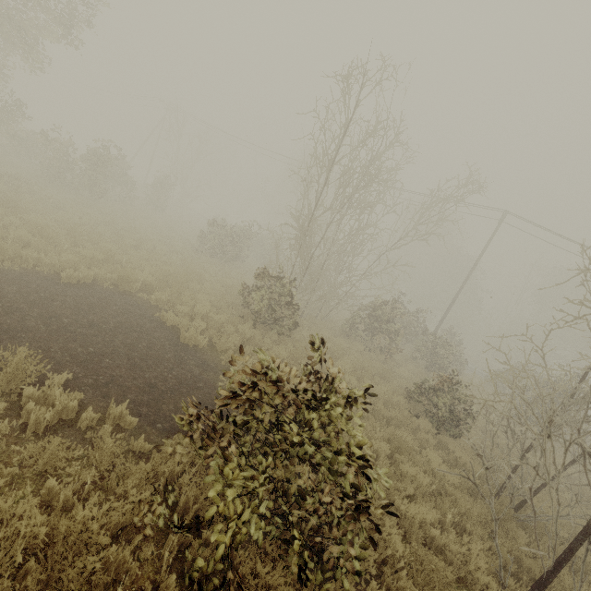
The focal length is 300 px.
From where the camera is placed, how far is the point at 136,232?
16.0m

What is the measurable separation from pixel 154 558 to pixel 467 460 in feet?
27.2

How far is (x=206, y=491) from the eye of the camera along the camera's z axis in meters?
3.89

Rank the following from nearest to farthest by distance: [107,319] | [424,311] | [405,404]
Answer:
1. [107,319]
2. [405,404]
3. [424,311]

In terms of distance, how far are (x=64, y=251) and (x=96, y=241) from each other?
150 inches

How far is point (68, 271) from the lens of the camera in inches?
335

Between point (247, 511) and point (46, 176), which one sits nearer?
point (247, 511)

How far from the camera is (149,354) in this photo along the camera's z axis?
7105mm

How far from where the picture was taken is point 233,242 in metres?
19.6

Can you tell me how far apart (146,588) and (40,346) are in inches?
188

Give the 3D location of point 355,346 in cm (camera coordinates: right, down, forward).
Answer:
(311, 264, 1520)

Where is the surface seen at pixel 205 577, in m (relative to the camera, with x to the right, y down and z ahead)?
(-1.05, 3.30, 3.46)

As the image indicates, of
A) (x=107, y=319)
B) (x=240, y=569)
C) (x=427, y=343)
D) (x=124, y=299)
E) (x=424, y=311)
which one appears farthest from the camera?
(x=424, y=311)

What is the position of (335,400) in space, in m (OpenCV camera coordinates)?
(0.39, 1.03, 2.90)

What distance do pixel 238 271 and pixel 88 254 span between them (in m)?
9.50

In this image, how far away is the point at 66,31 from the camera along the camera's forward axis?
46.6ft

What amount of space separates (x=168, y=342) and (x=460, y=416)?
9780mm

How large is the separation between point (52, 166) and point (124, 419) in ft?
67.7

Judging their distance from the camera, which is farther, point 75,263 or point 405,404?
point 405,404

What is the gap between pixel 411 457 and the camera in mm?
7785

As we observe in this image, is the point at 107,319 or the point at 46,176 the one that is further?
the point at 46,176

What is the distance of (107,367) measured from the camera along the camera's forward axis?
19.7 feet

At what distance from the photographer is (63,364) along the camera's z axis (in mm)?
5531
